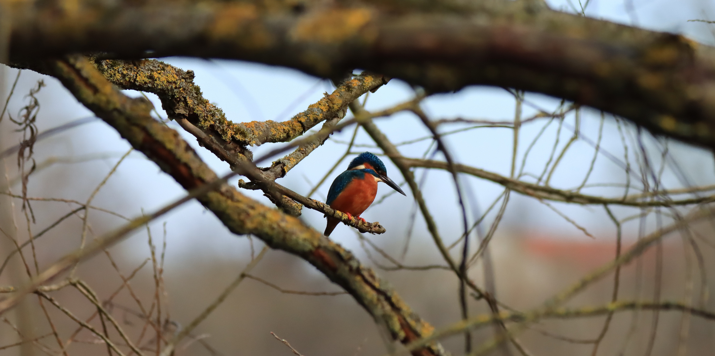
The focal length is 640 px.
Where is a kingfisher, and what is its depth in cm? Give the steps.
Position in the image: (357, 188)
Endpoints: (323, 234), (380, 161)
Size in the image = sqrt((380 - 323)^2 + (234 - 161)^2) = 93 px
Physical size ≈ 11.0 cm
Distance from the camera = focal length * physical size / size in the image = 640 * 11.0 / 93 = 75.7 cm
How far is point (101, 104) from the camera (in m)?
0.30
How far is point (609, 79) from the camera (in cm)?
26.7
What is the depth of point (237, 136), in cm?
46.3
